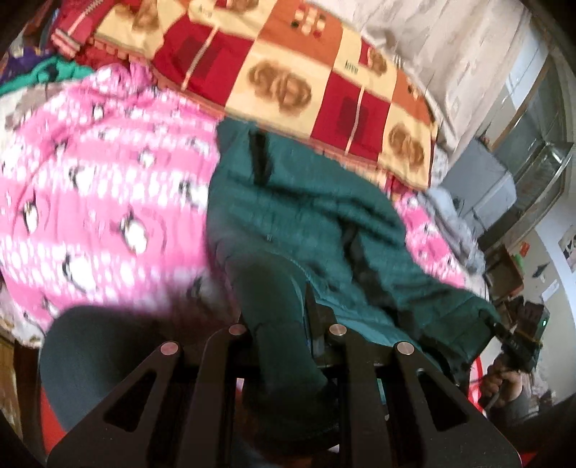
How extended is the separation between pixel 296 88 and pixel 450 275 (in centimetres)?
72.7

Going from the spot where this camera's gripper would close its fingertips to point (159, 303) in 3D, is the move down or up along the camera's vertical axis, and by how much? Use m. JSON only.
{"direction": "down", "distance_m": 0.039}

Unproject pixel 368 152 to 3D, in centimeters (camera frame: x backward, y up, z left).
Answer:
(-70.4, 29.7, -29.4)

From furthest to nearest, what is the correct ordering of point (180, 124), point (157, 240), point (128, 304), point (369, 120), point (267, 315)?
point (369, 120) > point (180, 124) > point (157, 240) > point (128, 304) > point (267, 315)

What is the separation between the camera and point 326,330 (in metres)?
0.09

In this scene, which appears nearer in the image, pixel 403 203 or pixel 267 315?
pixel 267 315

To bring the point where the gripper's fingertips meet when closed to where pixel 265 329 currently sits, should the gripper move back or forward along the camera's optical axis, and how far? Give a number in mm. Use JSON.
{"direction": "back", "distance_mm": 46}

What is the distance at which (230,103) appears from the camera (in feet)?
1.73

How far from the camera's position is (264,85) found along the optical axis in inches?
21.14

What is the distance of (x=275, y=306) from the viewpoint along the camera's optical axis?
95 millimetres

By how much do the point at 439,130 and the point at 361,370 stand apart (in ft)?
3.62

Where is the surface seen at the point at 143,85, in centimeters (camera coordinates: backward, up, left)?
(-37.5, 37.9, 35.8)

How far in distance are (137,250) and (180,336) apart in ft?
0.35

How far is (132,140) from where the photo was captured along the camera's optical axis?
301mm

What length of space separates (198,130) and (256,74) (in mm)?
279

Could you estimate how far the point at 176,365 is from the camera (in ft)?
0.20

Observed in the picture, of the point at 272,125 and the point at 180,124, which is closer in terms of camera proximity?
the point at 180,124

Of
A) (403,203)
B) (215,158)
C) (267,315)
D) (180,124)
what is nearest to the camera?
(267,315)

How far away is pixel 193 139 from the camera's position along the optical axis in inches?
14.74

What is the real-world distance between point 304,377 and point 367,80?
860 millimetres

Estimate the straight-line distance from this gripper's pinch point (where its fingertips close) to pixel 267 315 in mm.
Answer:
41

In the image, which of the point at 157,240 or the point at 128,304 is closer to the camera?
the point at 128,304

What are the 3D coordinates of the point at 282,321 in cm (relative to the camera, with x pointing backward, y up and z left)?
(-8.8, -3.6, 0.1)

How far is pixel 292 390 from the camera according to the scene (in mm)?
65

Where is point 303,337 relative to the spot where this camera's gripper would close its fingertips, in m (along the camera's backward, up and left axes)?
(0.048, -0.006, -0.007)

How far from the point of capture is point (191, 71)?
1.444 ft

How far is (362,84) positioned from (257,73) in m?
0.37
